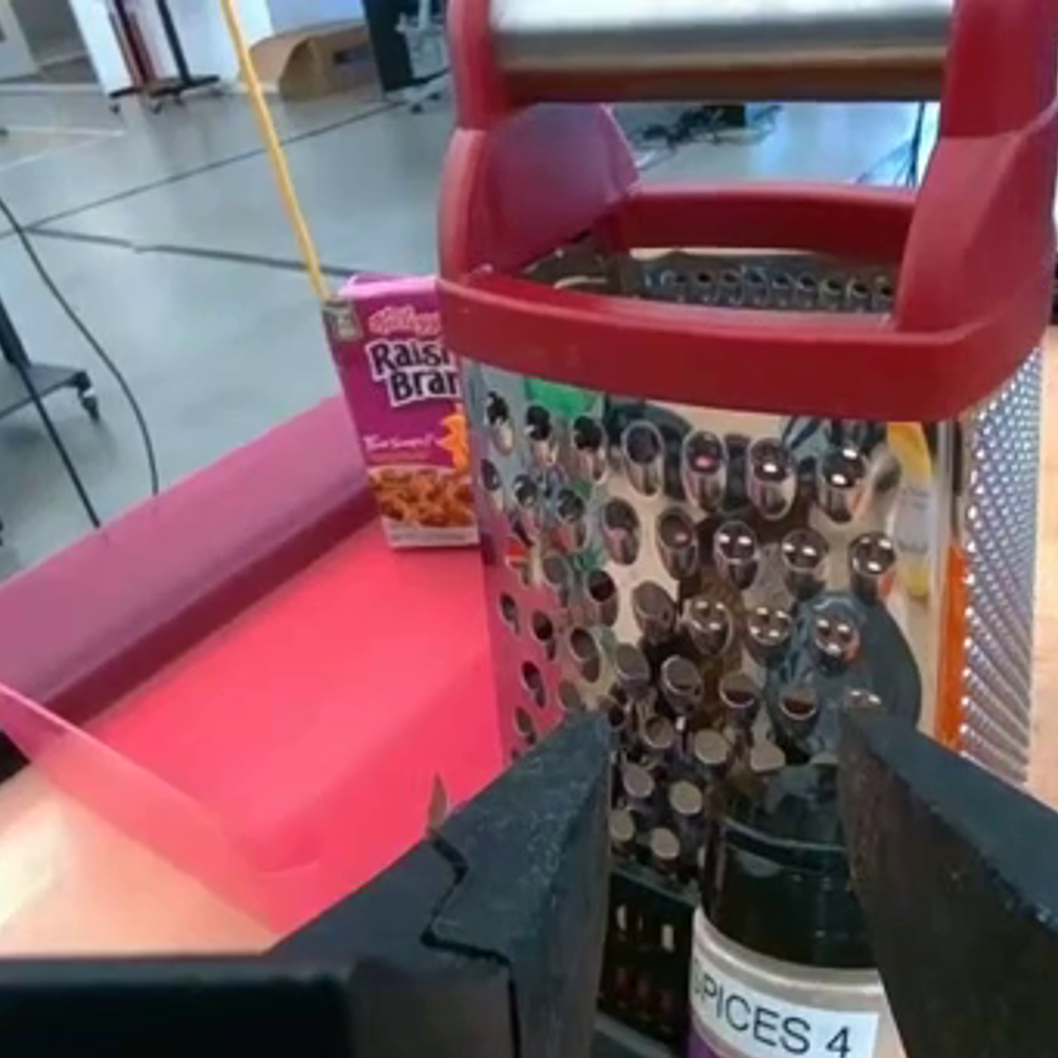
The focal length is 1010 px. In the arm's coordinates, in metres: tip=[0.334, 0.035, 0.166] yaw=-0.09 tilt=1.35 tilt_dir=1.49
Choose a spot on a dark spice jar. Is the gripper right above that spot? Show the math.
Dark spice jar: at (789, 1009)
Where the gripper would land: below the picture
Offset right in the picture ≈ 0.013 m
Offset up in the picture ≈ 0.020 m
Picture right, in the arm's axes = (cos(yaw), sin(yaw)) = (cos(-0.09), sin(-0.09)) = (0.996, -0.090)
Picture up, in the arm's axes = (-sin(yaw), cos(yaw)) = (0.090, 0.996)
Move = offset right × picture right + offset up × picture up = 0.013 × (0.996, -0.090) + 0.020 × (0.090, 0.996) = (0.015, 0.019) m
Target = tip + move = (0.334, 0.035) + (0.015, 0.019) = (0.349, 0.054) m
Length of the move = √(0.015² + 0.019²) = 0.024 m
Lined up (within 0.02 m)? 0.024 ≥ 0.02, so no
